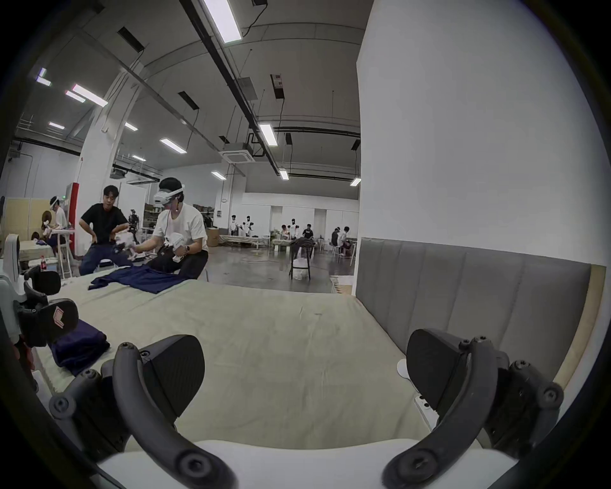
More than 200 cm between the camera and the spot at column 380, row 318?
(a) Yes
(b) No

(b)

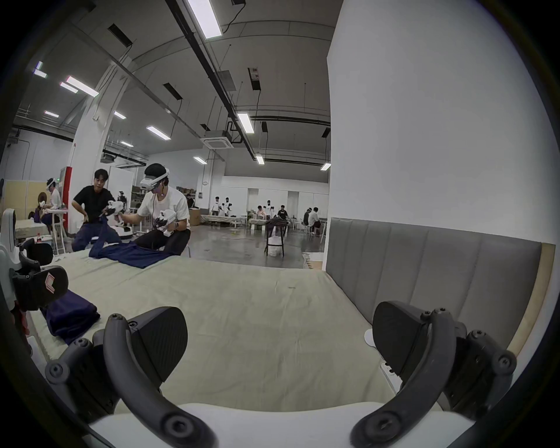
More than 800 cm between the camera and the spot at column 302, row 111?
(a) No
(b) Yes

(a)

